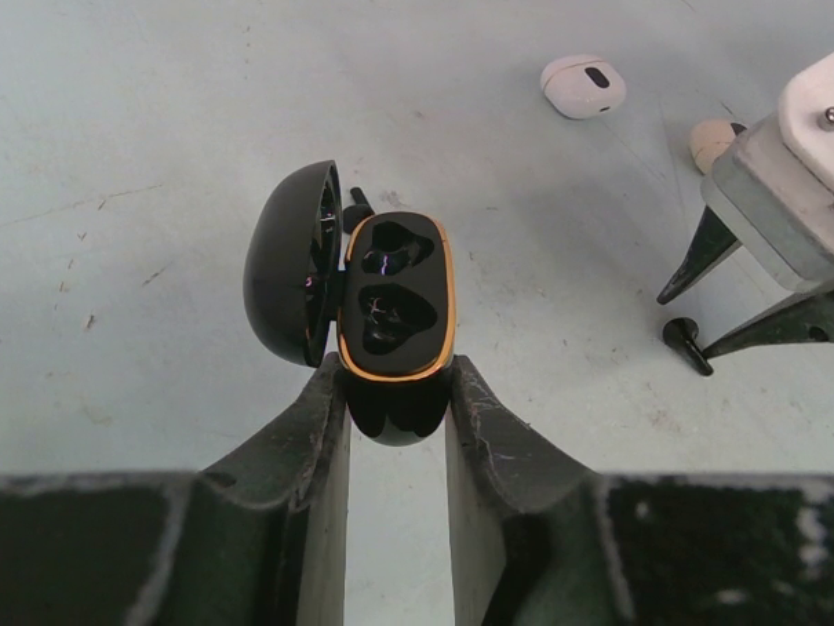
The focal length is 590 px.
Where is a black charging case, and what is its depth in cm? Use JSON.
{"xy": [388, 294], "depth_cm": 11.8}
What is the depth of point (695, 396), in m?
0.285
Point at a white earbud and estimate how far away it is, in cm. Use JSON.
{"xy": [583, 84], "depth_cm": 36.7}
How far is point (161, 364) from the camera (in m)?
0.236
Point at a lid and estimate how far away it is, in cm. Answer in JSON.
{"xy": [295, 247], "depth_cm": 10.5}
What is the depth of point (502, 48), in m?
0.409
